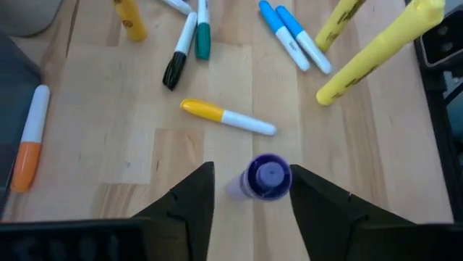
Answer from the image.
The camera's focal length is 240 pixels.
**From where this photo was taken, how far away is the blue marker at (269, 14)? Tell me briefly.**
Maybe 24.0 centimetres.

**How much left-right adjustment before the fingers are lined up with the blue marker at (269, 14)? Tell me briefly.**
Should be 2.6 centimetres to the right.

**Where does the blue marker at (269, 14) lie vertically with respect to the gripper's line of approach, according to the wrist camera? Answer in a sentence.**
Jog 8.8 centimetres up.

